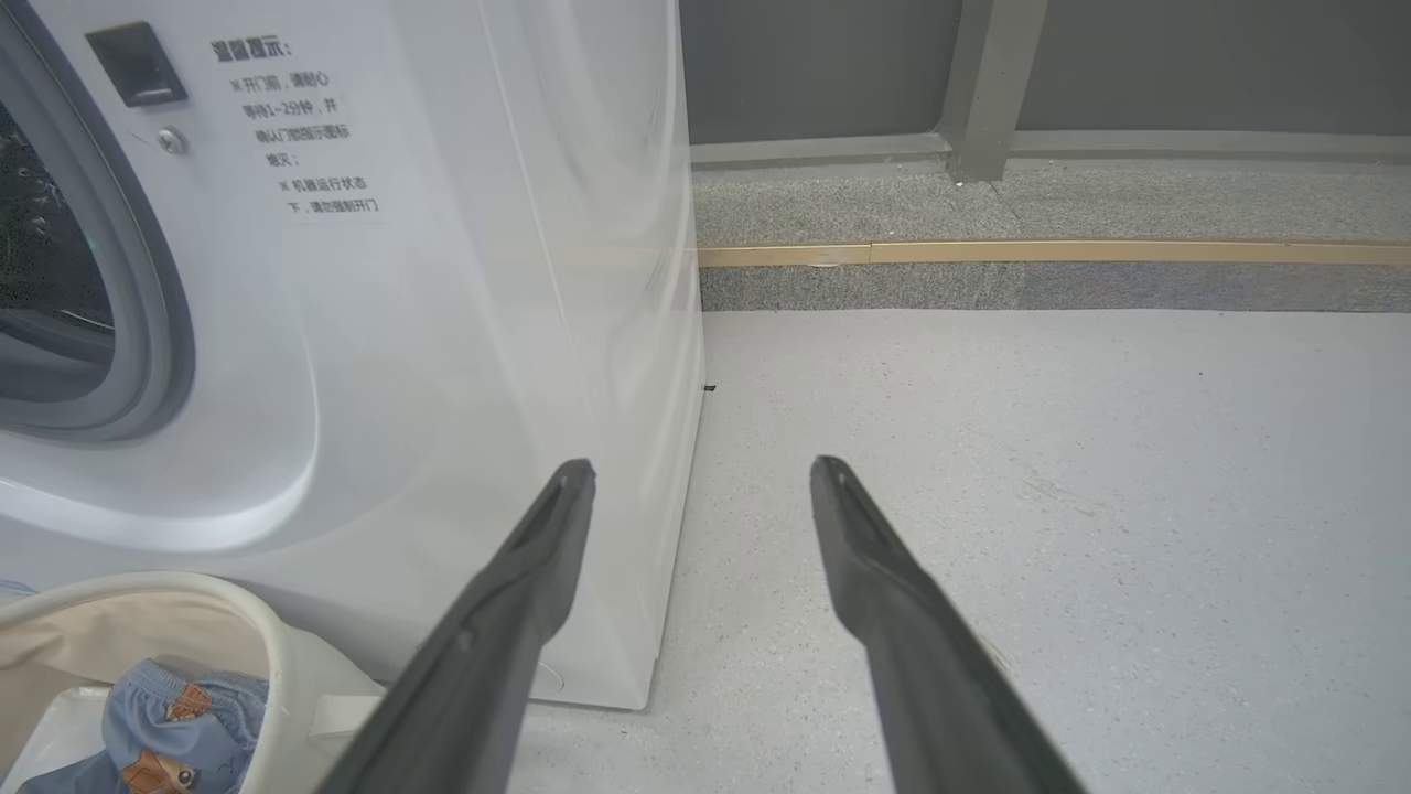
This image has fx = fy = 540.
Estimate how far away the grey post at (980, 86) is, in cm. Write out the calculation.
Real span ≈ 12.6 cm
Endpoints: (948, 80), (1023, 95)
Span in the image = √((1023 − 948)² + (95 − 80)²) = 76 px
Depth = focal length × real span / span in the image = 540 × 12.6 / 76 = 89.5 cm
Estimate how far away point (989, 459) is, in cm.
64.6
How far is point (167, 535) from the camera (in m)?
0.328
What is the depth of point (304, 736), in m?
0.280
